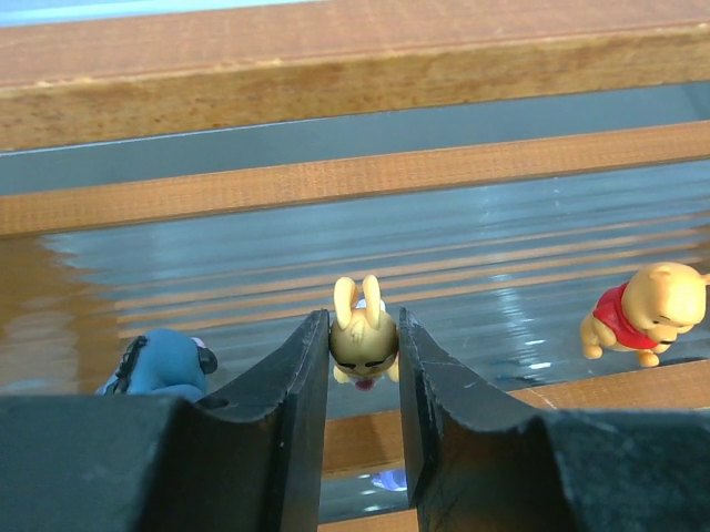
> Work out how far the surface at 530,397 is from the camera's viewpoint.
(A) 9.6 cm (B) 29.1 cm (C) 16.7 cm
C
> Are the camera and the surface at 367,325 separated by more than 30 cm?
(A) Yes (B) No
B
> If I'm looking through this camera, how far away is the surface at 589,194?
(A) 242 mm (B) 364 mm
A
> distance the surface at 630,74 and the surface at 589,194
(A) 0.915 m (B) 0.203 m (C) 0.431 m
B
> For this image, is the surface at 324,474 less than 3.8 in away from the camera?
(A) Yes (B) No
B
